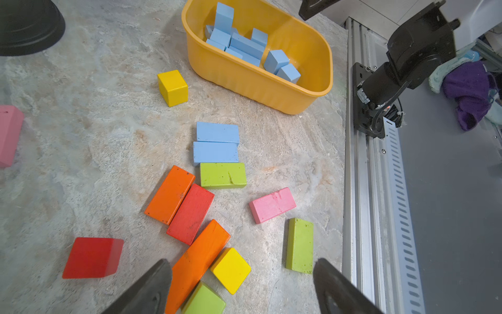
EE-frame vertical error the yellow cube ... Down by 7.9 cm.
remaining fingertip advance to the orange brick at 198,258 ... 5.8 cm.
side offset from the gripper to the yellow cube ... Left by 1.3 cm.
depth reading for the red brick at 191,214 ... 19.2 cm.
gripper lateral delta to the red brick at 191,214 ... Left by 5.8 cm.
